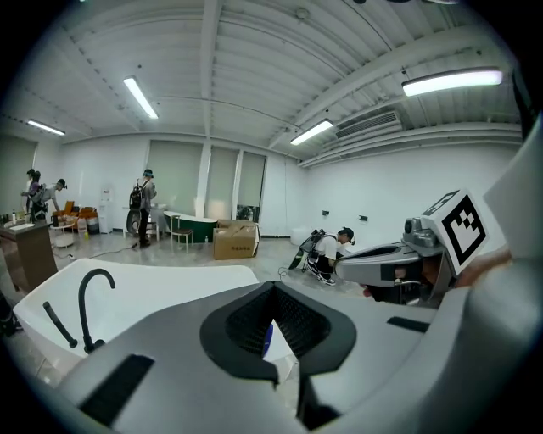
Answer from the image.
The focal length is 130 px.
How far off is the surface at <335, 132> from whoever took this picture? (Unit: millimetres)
Roughly 2294 millimetres from the viewpoint.
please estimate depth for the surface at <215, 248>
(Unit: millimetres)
The surface at <215, 248> sits about 2143 millimetres away.
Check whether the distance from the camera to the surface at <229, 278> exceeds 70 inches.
no
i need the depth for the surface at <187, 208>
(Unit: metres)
I'd say 3.16 metres.
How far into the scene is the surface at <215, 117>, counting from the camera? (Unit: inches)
92 inches from the camera.
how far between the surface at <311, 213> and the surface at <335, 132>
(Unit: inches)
approx 97 inches
